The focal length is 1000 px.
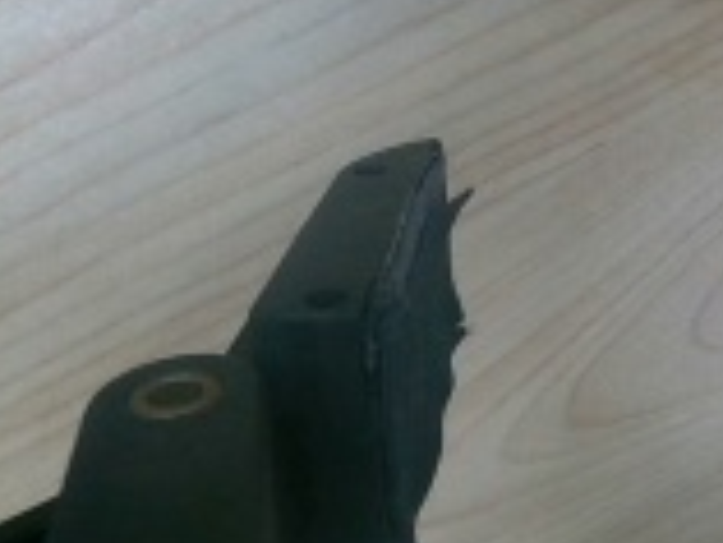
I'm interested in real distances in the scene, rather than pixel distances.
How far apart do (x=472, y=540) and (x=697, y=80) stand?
10.5 centimetres

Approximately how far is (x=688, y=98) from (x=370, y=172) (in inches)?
3.98

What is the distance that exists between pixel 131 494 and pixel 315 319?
1.9 centimetres

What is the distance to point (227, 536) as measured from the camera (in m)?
0.066

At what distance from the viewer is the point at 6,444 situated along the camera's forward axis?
0.719 feet

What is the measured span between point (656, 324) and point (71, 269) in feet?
0.381

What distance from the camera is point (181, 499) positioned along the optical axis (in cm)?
7.0

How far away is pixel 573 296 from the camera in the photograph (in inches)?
7.84

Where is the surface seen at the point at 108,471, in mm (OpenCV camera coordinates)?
(-16, 14, 74)

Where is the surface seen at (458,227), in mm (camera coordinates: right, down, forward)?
(20, -9, 201)

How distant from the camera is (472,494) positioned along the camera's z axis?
0.677 feet

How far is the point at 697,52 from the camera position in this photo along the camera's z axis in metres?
0.190

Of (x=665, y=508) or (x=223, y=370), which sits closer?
(x=223, y=370)

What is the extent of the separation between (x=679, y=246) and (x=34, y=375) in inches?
5.14

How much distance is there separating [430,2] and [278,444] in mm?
132

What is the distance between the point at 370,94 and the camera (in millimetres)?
201

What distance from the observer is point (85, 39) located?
20.8cm

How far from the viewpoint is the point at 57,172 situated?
8.34 inches

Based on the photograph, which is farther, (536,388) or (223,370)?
(536,388)

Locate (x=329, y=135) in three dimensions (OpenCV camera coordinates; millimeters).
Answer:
(-5, -27, 203)
